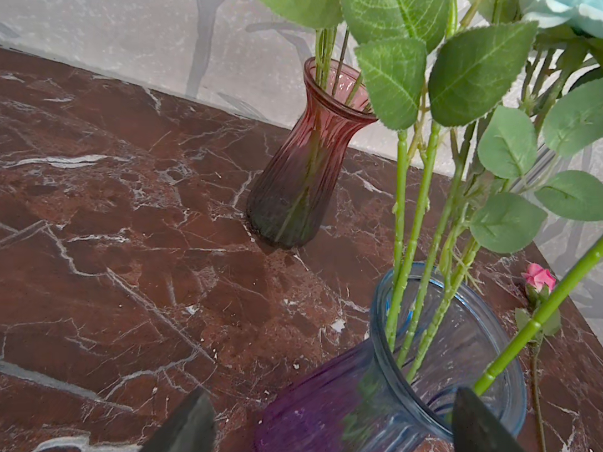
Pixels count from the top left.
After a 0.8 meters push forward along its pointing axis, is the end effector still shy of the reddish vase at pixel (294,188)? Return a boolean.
false
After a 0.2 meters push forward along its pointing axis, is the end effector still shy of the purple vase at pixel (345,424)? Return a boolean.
false
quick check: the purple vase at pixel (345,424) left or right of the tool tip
right
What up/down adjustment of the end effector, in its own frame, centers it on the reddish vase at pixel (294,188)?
down by 0.103 meters
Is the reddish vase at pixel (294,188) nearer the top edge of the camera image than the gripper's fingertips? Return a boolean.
true
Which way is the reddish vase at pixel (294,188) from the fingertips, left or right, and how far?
left by 0.039 meters
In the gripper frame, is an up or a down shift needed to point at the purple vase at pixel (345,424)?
down
